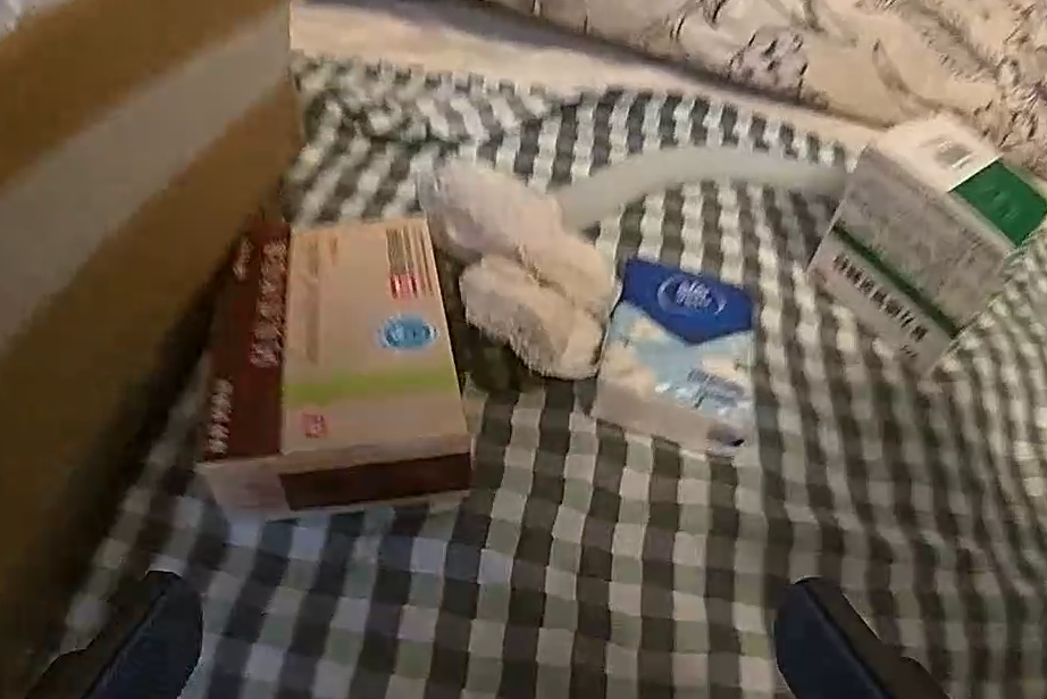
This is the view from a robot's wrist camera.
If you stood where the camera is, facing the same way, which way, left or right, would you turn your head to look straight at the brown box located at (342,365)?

left

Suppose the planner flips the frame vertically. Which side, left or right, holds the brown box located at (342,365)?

left

